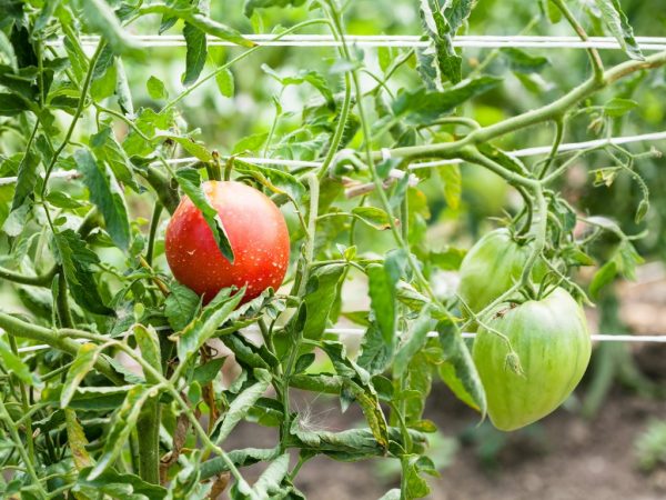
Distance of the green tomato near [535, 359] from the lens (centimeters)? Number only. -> 87.0
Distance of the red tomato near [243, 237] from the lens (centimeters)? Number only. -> 82.0
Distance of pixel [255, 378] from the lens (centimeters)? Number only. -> 81.1
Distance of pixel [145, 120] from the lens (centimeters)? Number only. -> 83.5
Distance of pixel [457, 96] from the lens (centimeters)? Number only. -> 71.2
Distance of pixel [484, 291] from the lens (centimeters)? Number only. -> 94.3
